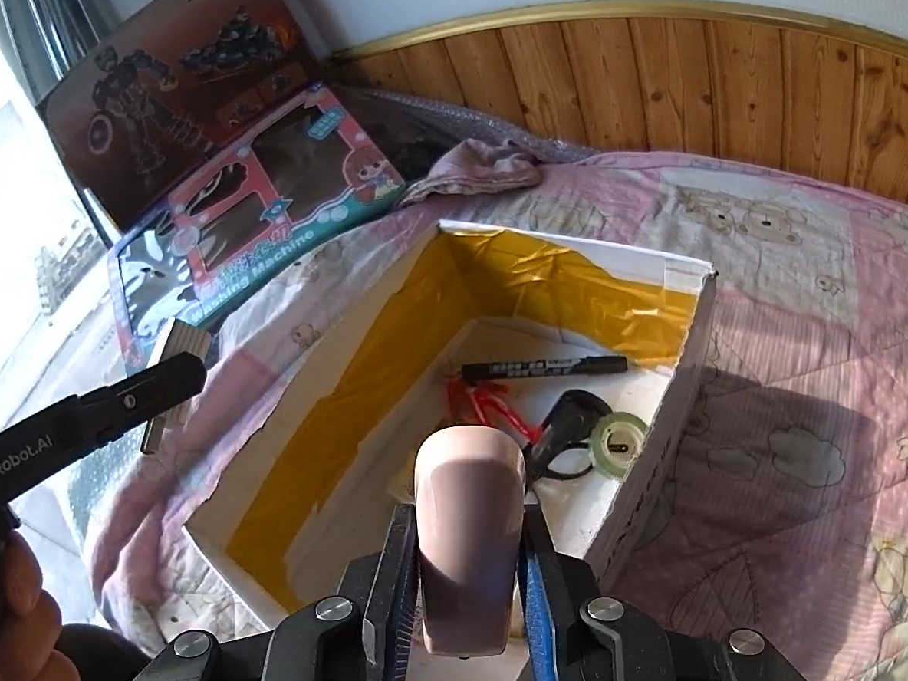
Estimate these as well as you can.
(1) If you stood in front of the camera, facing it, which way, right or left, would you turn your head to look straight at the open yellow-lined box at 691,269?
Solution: left
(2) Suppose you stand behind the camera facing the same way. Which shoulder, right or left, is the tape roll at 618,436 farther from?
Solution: left
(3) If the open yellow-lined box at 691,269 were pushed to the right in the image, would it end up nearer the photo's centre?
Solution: no
